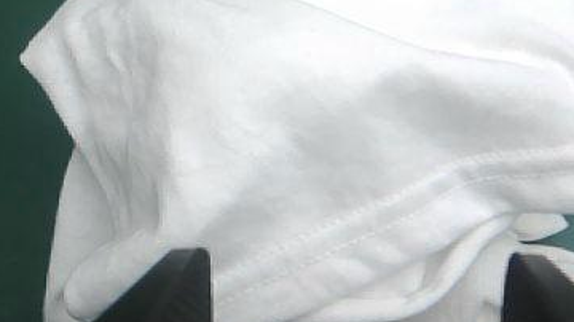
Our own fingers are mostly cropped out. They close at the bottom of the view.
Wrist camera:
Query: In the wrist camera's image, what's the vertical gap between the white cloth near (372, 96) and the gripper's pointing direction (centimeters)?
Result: up 0.5 centimeters
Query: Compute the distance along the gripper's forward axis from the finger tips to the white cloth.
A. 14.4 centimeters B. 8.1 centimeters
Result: B.
